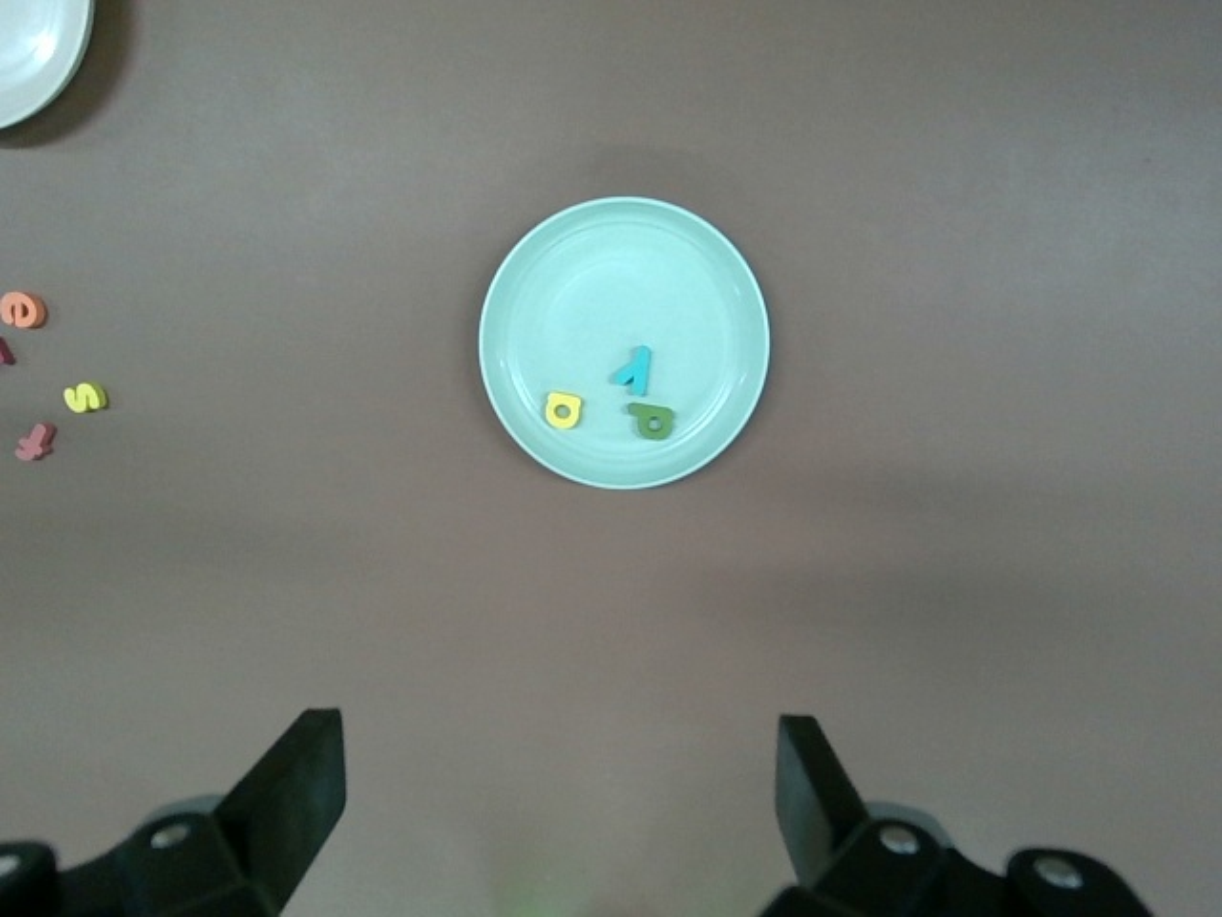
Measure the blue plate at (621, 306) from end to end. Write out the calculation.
Actual size ≈ 20.0 cm
Opposite edges: (624, 197), (624, 488)
Apparent size = 488 - 197 = 291 px
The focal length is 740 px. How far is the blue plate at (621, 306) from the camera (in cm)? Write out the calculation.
Depth = focal length · actual size / apparent size = 740 · 20.0 / 291 = 50.9 cm
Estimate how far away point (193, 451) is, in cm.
55.5
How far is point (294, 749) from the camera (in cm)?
13.0
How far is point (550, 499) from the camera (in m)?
0.557
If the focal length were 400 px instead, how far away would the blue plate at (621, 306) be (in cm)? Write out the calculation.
Depth = focal length · actual size / apparent size = 400 · 20.0 / 291 = 27.5 cm
